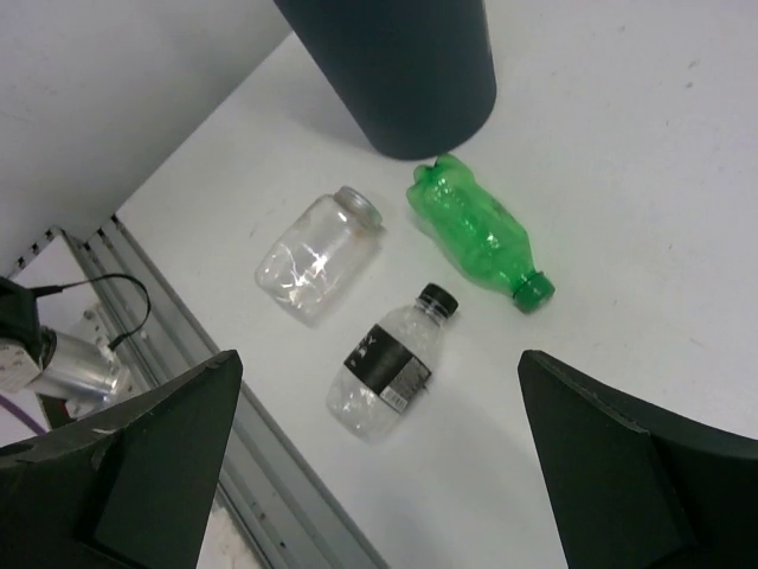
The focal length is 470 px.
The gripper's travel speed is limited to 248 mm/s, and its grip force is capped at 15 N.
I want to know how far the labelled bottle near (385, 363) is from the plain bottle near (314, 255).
About 6.2 in.
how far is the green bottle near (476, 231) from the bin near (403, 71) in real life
About 6.0 in.
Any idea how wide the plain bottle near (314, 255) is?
About 3.2 in.
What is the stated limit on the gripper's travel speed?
The gripper's travel speed is limited to 248 mm/s.
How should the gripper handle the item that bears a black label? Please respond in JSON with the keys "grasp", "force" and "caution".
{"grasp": "close the fingers across the middle of the body, on opposite sides", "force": "light", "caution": "avoid crushing the thin walls"}
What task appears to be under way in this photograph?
Picking up plastic bottles
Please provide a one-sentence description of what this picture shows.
Two clear containers and a green bottle lie on a white surface near a dark, rounded object, with two dark gripper fingers in the foreground and a metal rail at the left.
